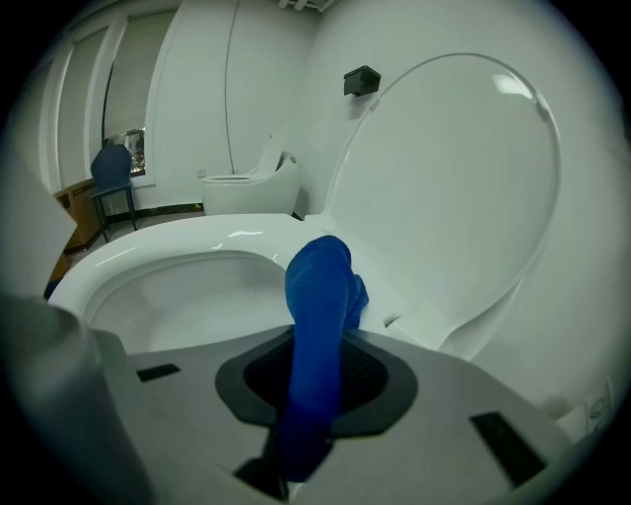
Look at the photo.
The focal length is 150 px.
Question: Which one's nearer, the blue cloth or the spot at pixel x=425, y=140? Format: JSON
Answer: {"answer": "blue cloth"}

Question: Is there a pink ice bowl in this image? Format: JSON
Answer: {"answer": false}

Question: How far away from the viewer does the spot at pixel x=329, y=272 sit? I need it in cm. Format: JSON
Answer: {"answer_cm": 9.8}

